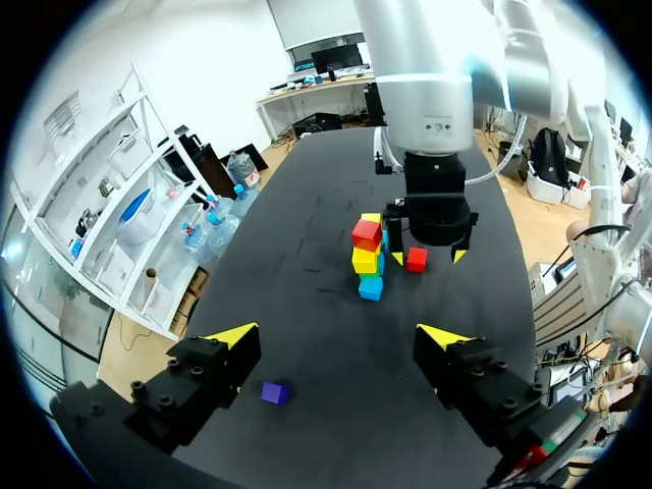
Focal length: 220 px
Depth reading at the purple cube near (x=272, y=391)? 254 mm.
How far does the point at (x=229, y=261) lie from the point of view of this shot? 476 mm.
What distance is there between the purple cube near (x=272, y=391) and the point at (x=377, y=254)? 256 mm.
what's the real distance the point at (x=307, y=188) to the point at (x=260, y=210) 143 mm.
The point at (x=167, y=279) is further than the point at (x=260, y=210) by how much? 785 mm.
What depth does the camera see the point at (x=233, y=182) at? 2000 mm.
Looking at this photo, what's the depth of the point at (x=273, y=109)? 2654 mm.
